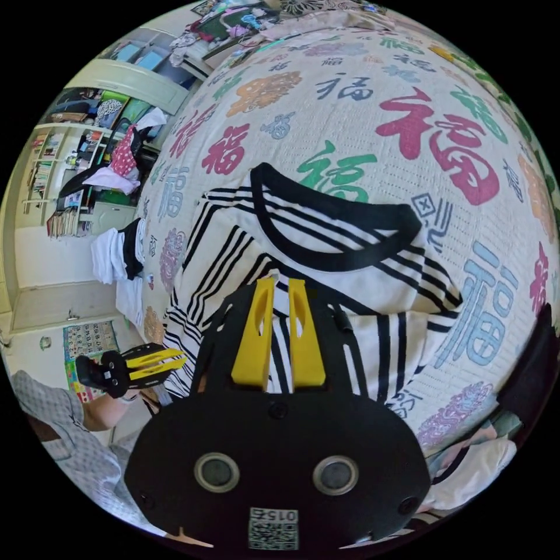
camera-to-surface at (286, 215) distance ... 191 millimeters
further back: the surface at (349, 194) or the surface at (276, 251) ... The surface at (276, 251)
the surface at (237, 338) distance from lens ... 75 millimeters
